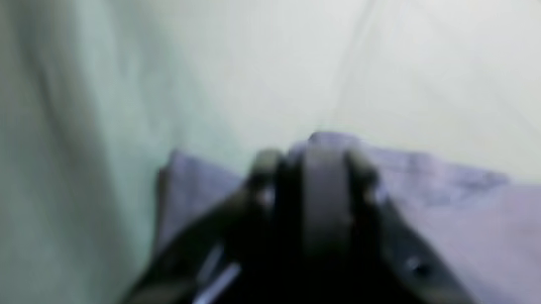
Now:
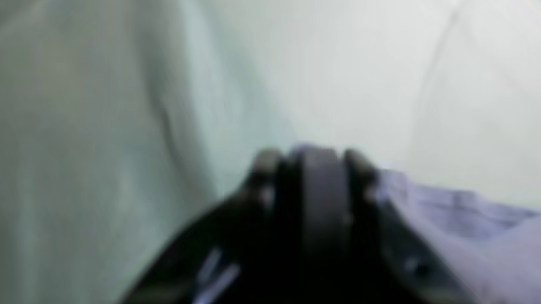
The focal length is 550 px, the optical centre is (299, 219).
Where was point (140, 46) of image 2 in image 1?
out of view
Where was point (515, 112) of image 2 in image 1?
[453, 68]
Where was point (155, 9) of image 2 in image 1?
out of view
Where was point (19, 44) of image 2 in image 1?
out of view
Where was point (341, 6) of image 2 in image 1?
out of view
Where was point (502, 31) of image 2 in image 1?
out of view
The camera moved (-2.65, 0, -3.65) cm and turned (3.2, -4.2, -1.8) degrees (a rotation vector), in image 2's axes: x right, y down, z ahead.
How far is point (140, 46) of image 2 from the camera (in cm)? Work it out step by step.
Match in image 1: out of view, so can't triangulate
Estimated depth: about 32.9 cm
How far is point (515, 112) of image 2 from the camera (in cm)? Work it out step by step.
Match in image 1: (453, 68)
Lens distortion: small
Without the rotation = (453, 68) rotated by (-3.2, 4.2, 1.8) degrees = (499, 103)
Parallax in x = 499 - 515 = -16 px
Pixels from centre = 499 - 299 = 200 px
Depth = (focal length * move right - pixels from centre * move ahead) / parallax = (550 * (-2.65) - 200 * (-3.65)) / (-16) = (-1457.5 - (-730)) / (-16) = -727.5 / (-16) = 45.5 cm
